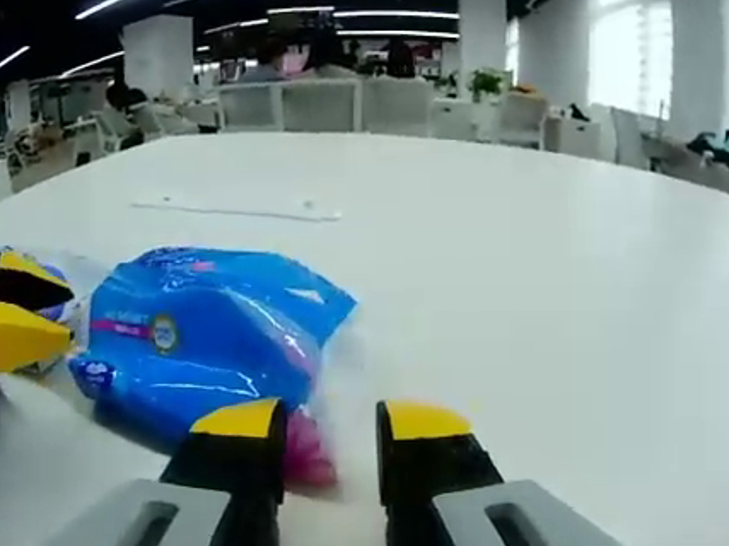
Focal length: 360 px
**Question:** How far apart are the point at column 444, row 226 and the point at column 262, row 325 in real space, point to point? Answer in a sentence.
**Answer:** The vector from the point at column 444, row 226 to the point at column 262, row 325 has a length of 28.3 cm.

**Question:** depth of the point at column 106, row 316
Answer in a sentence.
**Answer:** The point at column 106, row 316 appears at a camera distance of 14.3 cm.

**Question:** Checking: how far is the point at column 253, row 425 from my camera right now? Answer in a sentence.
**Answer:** From the viewpoint of this photo, the point at column 253, row 425 is 9.3 cm away.

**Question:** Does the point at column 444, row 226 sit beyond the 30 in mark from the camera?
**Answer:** nope

